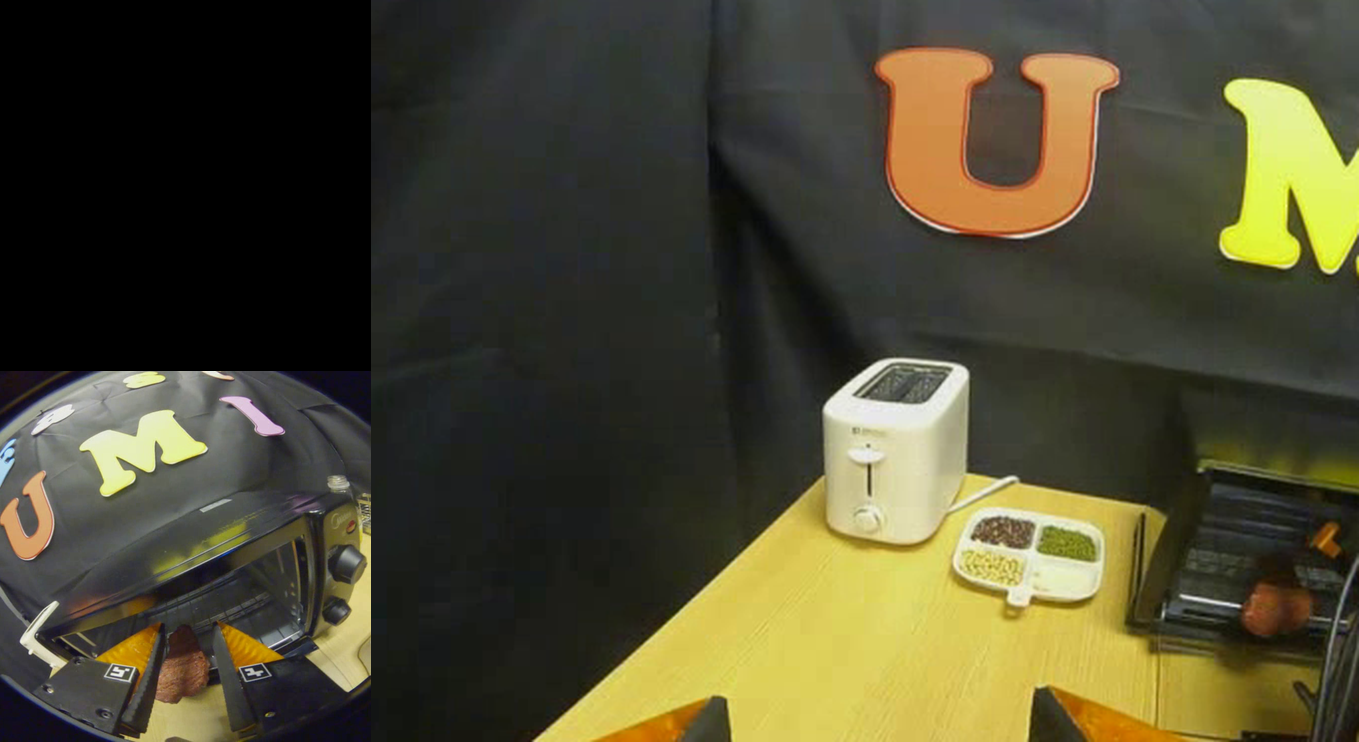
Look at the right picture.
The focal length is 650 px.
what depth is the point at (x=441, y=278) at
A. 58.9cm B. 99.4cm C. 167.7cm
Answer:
A
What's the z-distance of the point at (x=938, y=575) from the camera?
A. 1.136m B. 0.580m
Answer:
B
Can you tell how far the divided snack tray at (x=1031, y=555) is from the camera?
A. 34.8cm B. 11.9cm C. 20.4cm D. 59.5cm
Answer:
D
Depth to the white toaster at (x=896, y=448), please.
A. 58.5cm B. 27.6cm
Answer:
A
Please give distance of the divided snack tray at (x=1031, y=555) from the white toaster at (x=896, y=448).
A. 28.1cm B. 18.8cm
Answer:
B
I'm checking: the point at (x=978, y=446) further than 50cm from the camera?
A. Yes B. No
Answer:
A
